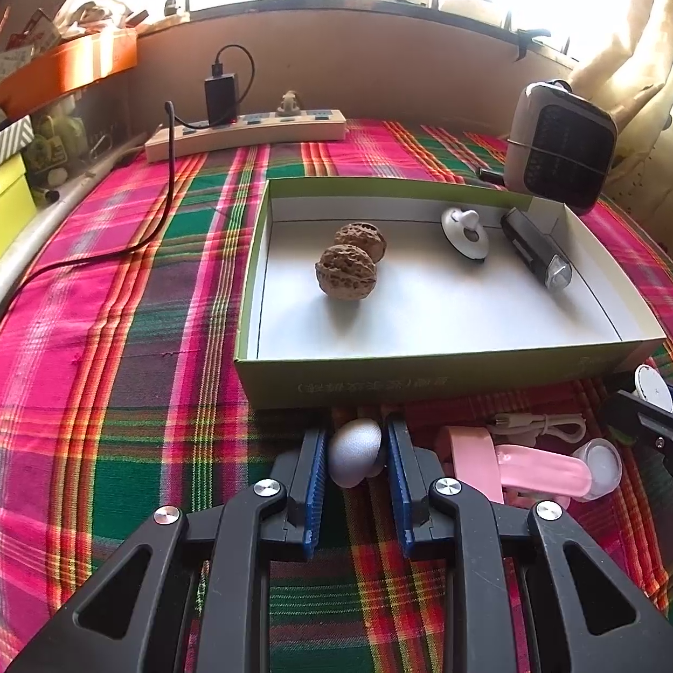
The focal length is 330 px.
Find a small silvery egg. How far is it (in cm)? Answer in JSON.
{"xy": [354, 451], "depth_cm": 10.2}
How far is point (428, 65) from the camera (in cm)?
40.6
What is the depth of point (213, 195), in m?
0.247
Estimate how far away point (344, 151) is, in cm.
32.2
